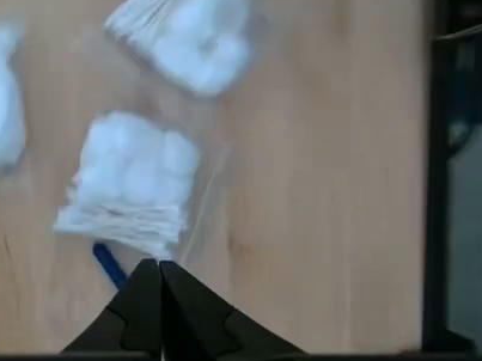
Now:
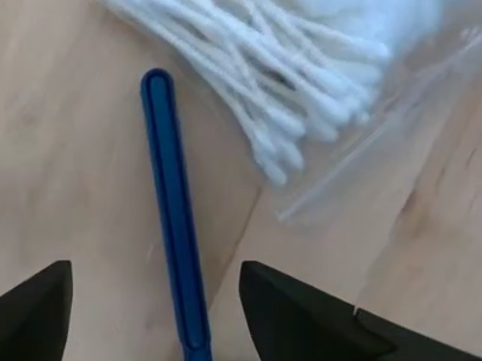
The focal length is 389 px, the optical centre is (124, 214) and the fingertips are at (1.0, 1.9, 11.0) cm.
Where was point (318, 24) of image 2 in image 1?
[147, 206]
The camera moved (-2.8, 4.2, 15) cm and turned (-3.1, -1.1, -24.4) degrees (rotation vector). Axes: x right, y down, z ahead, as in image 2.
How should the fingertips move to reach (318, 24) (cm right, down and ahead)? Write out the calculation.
Same point in image 1: (147, 206)
Lens distortion: small
Corrected for the turn = (147, 206) rotated by (3.1, 1.1, 24.4) degrees = (160, 197)
Disparity in y = 197 − 24 = 173 px
Pixels from centre = 197 − 214 = -17 px
Depth = (focal length × move down − pixels from centre × move ahead) / disparity = (389 × 4.2 − (-17) × 15) / 173 = (1633.8 − (-255)) / 173 = 1888.8 / 173 = 10.9 cm
Right of the camera = (x − centre x) × depth / focal length = (318 − 124) × 10.9 / 389 = 5.4 cm
Down from the camera = (y − centre y) × depth / focal length = (24 − 214) × 10.9 / 389 = -5.3 cm
From the fingertips = (right, down, depth) − fingertips = (5.4, -5.3, 10.9) − (1.0, 1.9, 11.0) = (4.4, -7.2, -0.1) cm
Between the fingers? no
